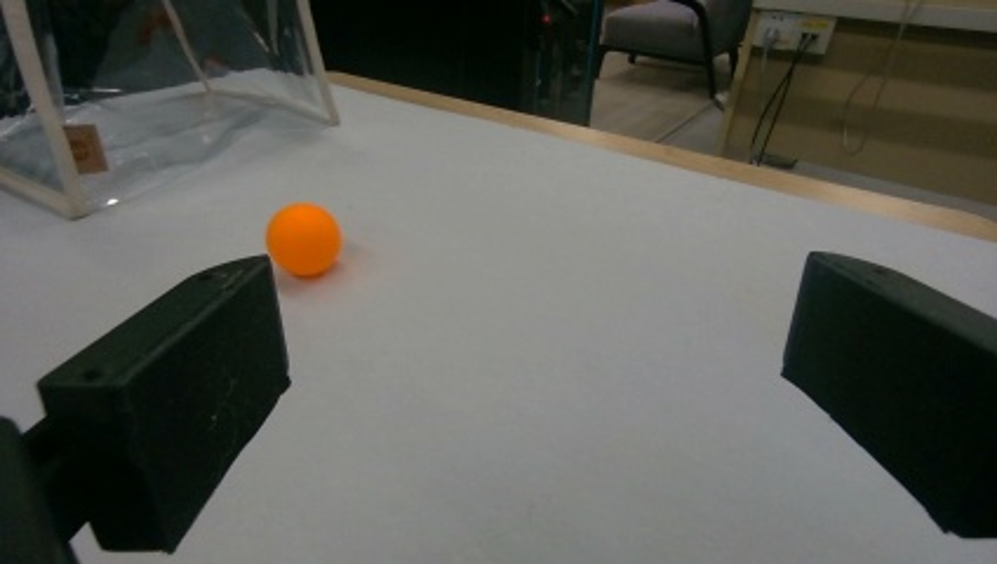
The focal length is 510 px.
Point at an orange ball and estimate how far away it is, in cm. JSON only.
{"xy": [302, 229], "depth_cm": 27.2}
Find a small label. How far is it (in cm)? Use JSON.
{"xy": [81, 135], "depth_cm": 32.9}
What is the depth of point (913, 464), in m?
0.07
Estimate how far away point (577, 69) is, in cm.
208.7
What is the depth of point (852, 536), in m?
0.17
